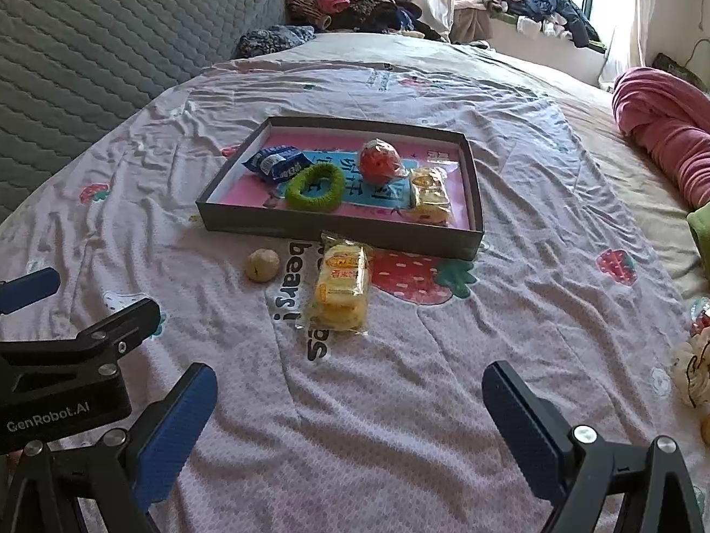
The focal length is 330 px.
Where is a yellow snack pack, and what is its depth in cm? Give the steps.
Location: (342, 287)
Opposite edges: (316, 281), (369, 291)
Size in the image = sqrt((369 - 316)**2 + (291 - 281)**2) = 54 px
Real size ~ 4.2 cm
Depth = focal length * real size / size in the image = 330 * 4.2 / 54 = 25.7 cm
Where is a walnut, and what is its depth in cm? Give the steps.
Location: (263, 264)
Opposite edges: (262, 248), (262, 283)
Size in the image = 283 - 248 = 35 px
Real size ~ 3.2 cm
Depth = focal length * real size / size in the image = 330 * 3.2 / 35 = 30.2 cm
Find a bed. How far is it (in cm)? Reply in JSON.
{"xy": [518, 271], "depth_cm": 30.2}
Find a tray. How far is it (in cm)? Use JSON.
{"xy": [337, 224], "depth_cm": 32.2}
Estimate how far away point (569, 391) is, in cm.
20.9
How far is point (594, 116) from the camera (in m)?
0.720
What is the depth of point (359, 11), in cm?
141.4
